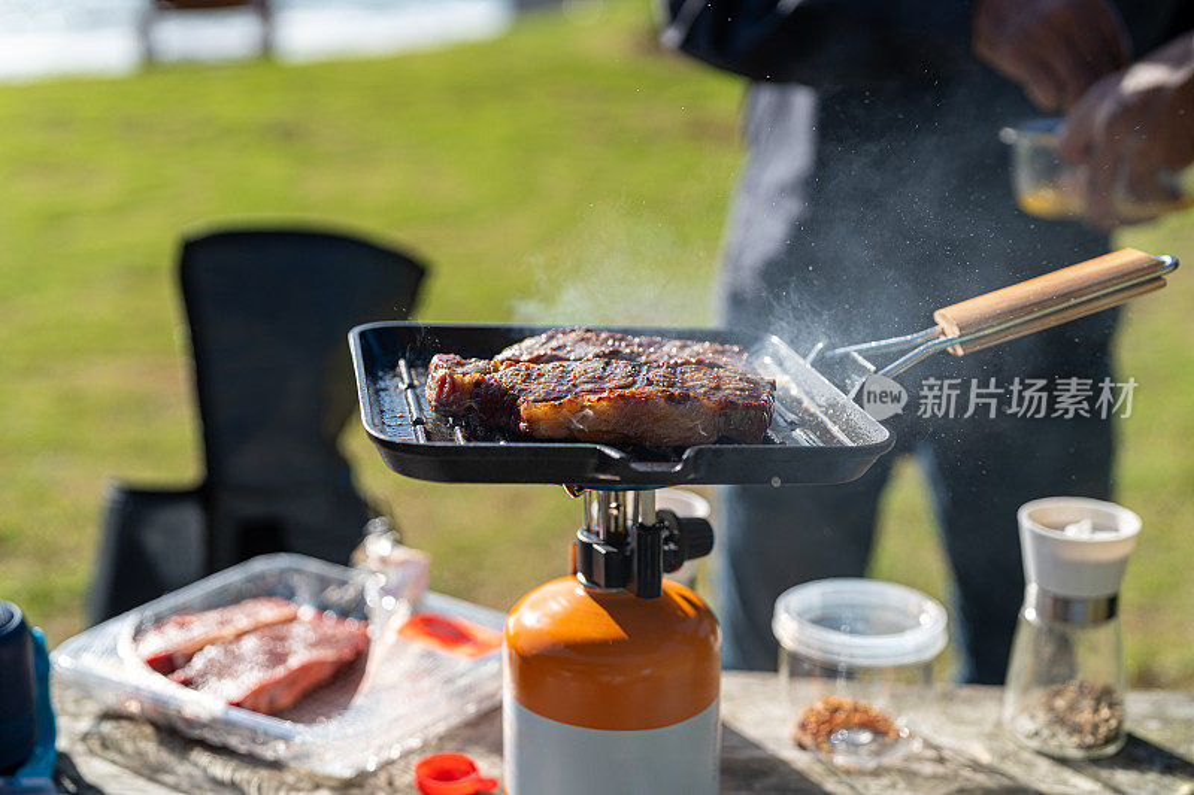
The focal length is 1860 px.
| the steak on grill pan at x=606, y=390 observed depth (cm) | 86.0 |
| the clear plastic container at x=330, y=712 depth value (cm) | 104.2 |
| estimated depth of the raw meat at x=275, y=662 (cm) | 105.4 |
| more remote of the cast iron grill pan at x=502, y=457 and the glass jar lid at x=860, y=622 | glass jar lid |
